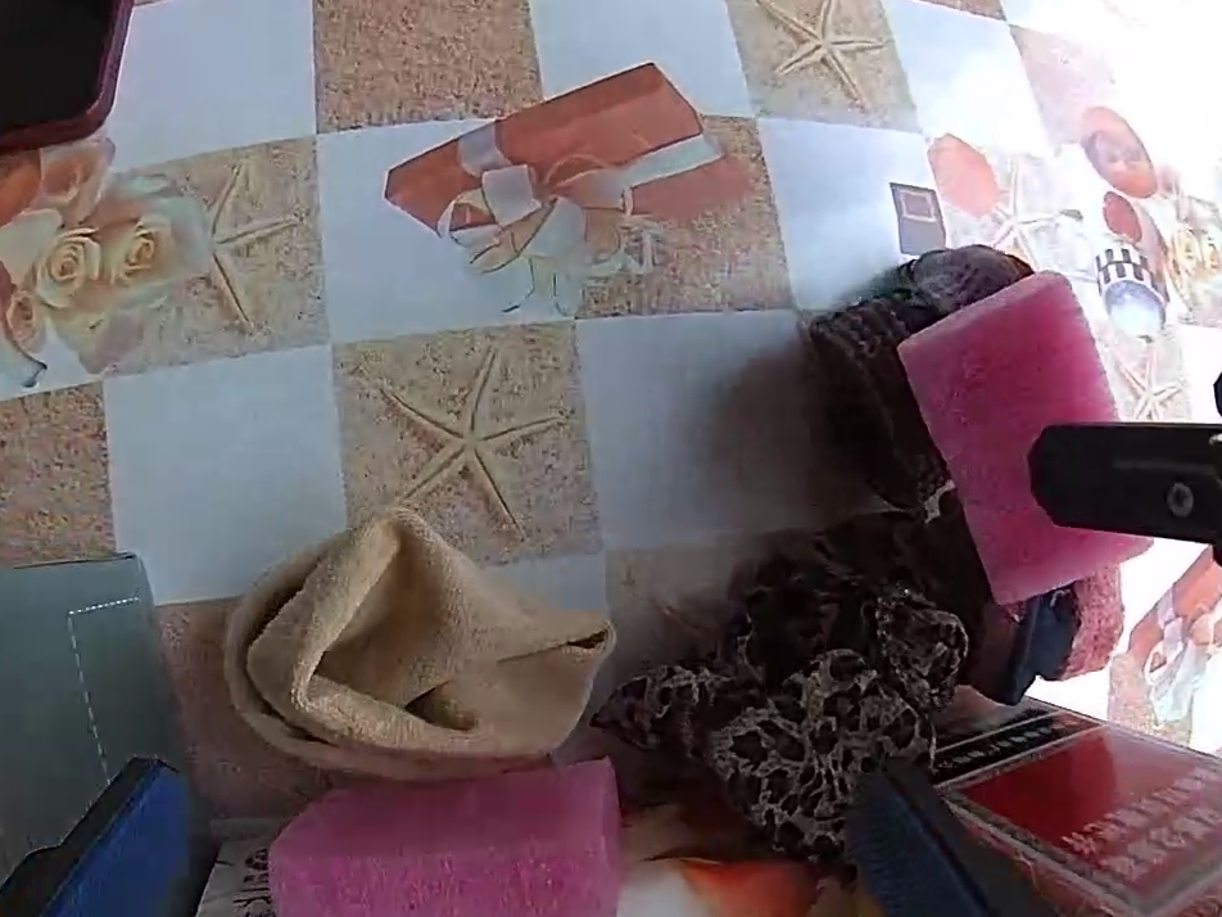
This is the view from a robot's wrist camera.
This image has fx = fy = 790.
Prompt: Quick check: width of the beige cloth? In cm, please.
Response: about 7.3 cm

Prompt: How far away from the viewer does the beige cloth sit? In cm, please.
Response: about 14.6 cm

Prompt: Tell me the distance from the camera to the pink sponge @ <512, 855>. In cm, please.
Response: about 13.7 cm

